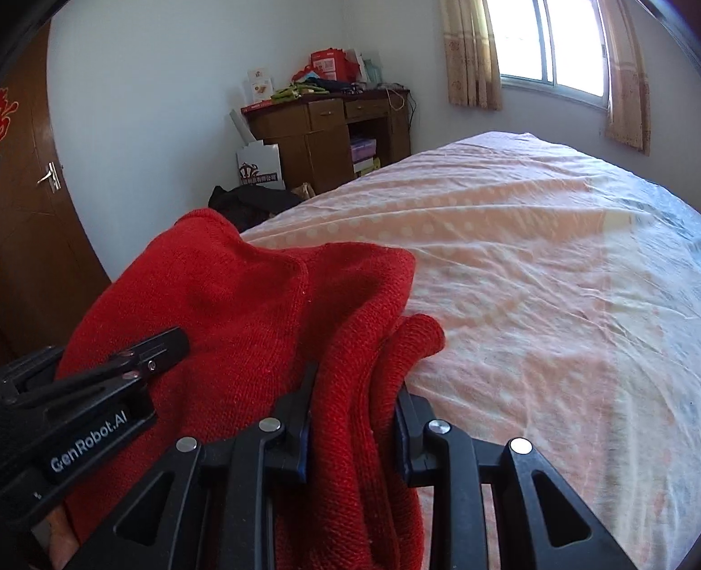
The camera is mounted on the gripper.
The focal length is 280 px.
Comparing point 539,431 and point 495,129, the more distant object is point 495,129.
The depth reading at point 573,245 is 19.6 cm.
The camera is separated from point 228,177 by 157.5 cm.
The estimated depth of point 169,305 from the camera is 13.7 cm.
